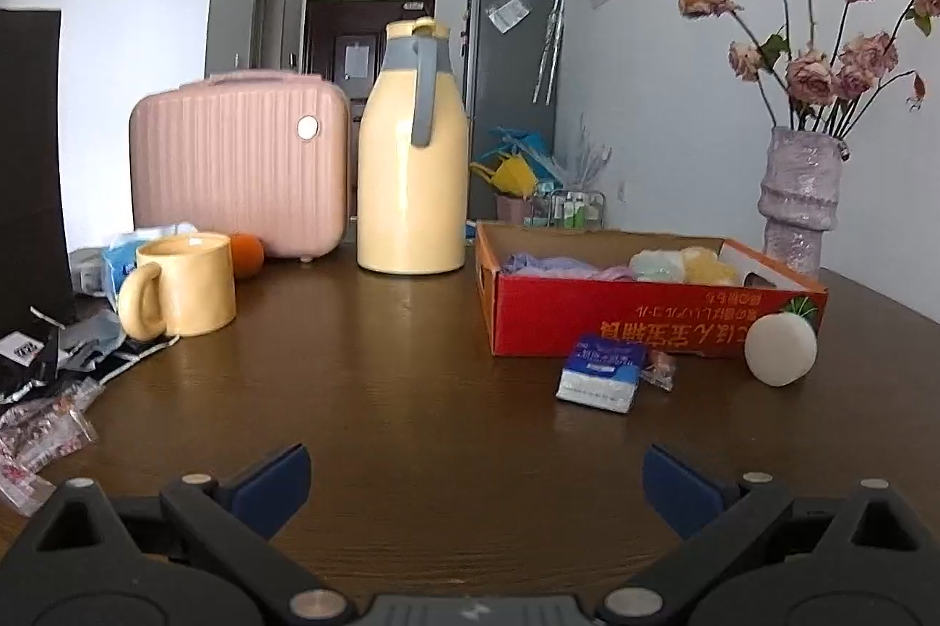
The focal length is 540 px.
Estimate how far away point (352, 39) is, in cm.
425.5
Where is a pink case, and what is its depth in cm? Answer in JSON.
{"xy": [219, 155], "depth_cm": 59.3}
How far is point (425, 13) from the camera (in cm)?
423.0
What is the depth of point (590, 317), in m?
0.42
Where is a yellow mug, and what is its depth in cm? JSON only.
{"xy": [178, 292], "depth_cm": 41.4}
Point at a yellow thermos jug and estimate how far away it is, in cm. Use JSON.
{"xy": [415, 136], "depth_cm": 56.7}
